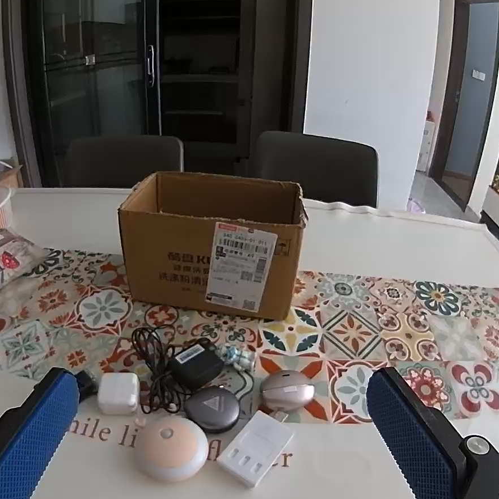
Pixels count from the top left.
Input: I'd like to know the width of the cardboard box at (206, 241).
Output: roughly 8.9 inches
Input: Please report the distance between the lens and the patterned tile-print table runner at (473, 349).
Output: roughly 17.0 inches
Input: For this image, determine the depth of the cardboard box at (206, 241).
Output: roughly 16.6 inches
